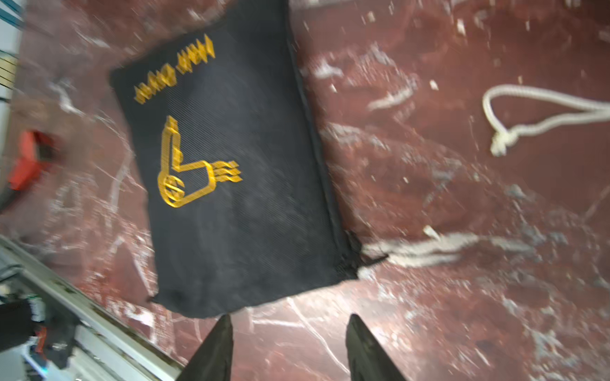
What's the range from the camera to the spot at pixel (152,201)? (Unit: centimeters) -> 20.0 centimeters.
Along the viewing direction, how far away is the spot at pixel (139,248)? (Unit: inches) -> 11.1 inches.
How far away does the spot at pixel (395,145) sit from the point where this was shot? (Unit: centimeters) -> 19.0 centimeters.
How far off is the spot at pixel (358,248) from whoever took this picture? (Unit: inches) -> 7.1 inches.
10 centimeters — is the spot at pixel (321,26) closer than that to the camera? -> No.
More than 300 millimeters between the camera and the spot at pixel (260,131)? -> No.
